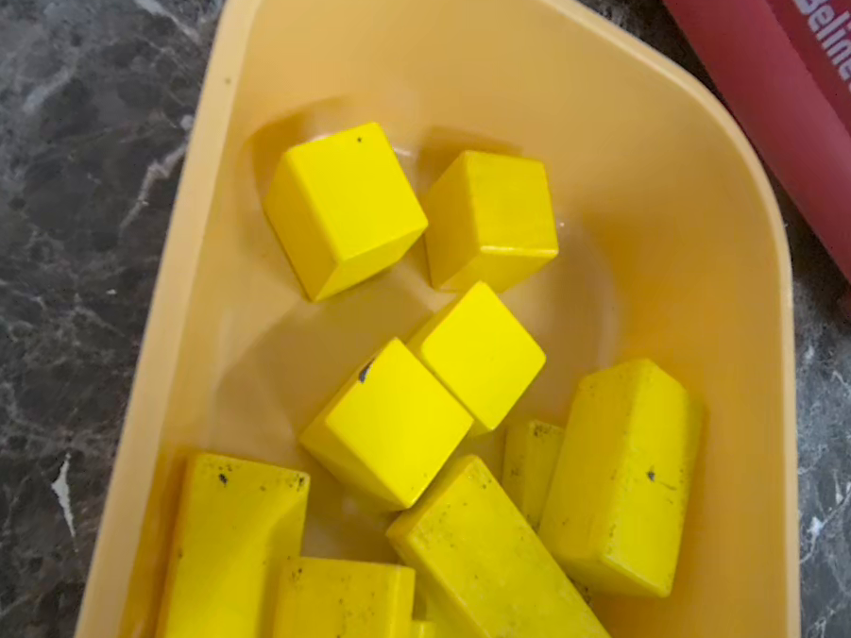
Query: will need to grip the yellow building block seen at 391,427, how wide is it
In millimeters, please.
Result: 35mm
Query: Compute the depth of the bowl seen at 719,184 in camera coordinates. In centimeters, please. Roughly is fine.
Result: 19cm
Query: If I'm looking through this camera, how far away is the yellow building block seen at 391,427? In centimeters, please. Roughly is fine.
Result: 16cm
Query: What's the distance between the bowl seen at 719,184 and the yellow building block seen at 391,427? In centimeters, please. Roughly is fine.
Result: 12cm
